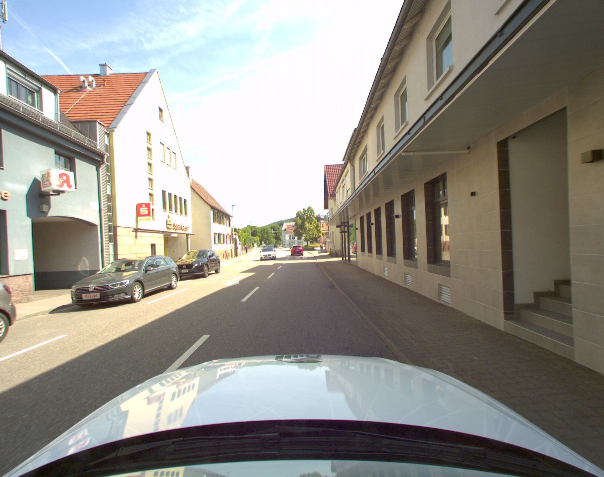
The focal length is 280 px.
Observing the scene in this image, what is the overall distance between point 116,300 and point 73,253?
7471 millimetres

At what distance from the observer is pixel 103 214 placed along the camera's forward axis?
13594 millimetres

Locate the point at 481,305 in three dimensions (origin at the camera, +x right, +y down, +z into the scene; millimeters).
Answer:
(3045, 1138, 4909)

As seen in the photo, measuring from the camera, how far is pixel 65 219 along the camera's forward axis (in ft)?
40.1

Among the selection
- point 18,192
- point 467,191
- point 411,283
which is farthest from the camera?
point 18,192

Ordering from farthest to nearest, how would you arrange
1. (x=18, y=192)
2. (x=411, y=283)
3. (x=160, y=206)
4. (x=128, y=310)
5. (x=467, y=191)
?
(x=160, y=206)
(x=18, y=192)
(x=411, y=283)
(x=128, y=310)
(x=467, y=191)

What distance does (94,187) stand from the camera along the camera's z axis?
13.2 meters

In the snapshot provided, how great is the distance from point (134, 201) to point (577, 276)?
61.5ft

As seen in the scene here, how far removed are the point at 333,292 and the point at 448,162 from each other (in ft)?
17.0

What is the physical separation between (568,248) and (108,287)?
9941 millimetres

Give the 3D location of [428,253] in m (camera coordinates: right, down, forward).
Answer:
(3.34, 0.40, 7.64)

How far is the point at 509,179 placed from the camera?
4.82 meters

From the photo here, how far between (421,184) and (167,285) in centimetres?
951

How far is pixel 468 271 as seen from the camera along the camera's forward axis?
5247mm

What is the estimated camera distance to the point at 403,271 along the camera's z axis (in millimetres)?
8961

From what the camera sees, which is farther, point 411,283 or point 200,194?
point 200,194

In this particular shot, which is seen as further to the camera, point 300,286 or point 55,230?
point 55,230

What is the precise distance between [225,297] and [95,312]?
3.51 m

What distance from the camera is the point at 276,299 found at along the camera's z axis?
8.14 meters

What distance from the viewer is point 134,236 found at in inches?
647

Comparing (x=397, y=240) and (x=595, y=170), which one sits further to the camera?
(x=397, y=240)

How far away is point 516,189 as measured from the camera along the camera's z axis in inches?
940

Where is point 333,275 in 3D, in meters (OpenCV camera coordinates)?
(1.51, 1.80, 13.85)
